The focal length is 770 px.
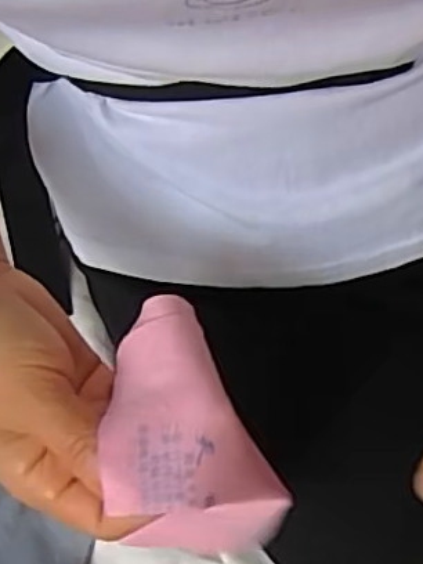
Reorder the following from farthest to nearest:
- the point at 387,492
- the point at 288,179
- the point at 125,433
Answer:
1. the point at 387,492
2. the point at 288,179
3. the point at 125,433

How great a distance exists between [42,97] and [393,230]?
189mm

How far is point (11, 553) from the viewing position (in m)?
0.452

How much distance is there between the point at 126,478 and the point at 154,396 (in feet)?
0.099

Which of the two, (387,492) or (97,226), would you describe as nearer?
(97,226)

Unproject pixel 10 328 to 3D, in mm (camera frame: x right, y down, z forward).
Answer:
(-74, 17, 280)

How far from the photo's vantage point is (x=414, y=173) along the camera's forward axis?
347 mm

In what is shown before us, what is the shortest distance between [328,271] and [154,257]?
88 millimetres

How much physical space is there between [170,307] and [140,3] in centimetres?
11.4

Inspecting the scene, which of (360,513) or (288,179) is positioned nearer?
(288,179)

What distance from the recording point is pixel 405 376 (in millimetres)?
463

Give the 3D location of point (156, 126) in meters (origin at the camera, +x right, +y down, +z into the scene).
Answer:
(-0.025, -0.070, 0.344)

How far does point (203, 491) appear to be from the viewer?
0.260 meters

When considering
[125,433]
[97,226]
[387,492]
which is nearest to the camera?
[125,433]

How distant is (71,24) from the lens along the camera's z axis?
261mm

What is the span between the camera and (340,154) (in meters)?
0.337

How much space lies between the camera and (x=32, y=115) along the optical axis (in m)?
0.408

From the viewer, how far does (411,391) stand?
1.510ft

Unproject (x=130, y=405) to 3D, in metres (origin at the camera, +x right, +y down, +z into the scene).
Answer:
(-0.029, 0.044, 0.276)

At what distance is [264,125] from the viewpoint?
32.7 centimetres

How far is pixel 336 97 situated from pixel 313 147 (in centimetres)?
2.5

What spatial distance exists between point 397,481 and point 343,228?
0.165 m
